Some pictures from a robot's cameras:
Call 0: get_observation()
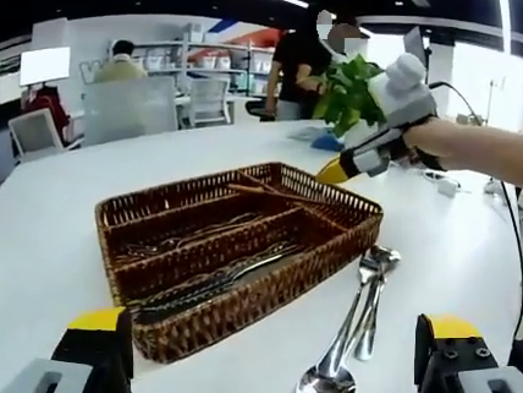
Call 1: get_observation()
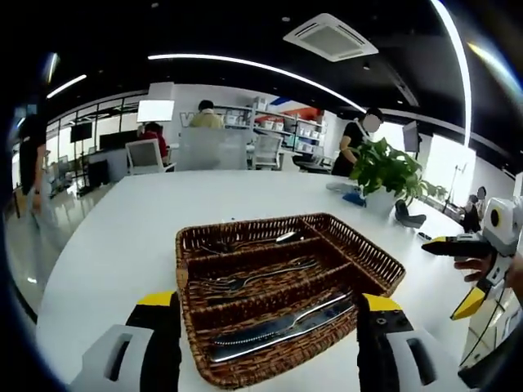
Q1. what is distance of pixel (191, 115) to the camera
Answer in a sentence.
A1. In this image, the depth of pixel (191, 115) is roughly 353.8 cm.

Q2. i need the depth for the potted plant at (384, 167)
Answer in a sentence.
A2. In camera coordinates, the potted plant at (384, 167) has a depth of 55.0 cm.

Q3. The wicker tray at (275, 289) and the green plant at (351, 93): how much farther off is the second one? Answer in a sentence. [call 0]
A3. How much farther the green plant at (351, 93) is than the wicker tray at (275, 289) from the camera: 44.6 cm.

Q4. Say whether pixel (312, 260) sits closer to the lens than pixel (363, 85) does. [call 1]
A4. yes

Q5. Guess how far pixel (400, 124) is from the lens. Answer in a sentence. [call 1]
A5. The camera is separated from pixel (400, 124) by 337.1 cm.

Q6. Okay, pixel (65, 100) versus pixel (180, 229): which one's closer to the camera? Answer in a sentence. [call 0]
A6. Weighing pixel (65, 100) against pixel (180, 229) for camera distance, the nearer is pixel (180, 229).

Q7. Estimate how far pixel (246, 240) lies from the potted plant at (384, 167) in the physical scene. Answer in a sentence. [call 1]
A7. As the crow flies, the potted plant at (384, 167) to pixel (246, 240) is 57.8 cm.

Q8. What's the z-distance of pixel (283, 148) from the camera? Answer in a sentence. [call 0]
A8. The distance from the camera to pixel (283, 148) is 84.5 cm.

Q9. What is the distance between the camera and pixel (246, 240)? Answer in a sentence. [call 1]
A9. The range from the camera to pixel (246, 240) is 33.7 cm.

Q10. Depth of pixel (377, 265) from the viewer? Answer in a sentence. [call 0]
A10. Pixel (377, 265) sits 30.2 cm from the camera.

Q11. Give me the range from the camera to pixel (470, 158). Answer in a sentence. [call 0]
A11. As far as I can tell, pixel (470, 158) is 21.8 cm from the camera.

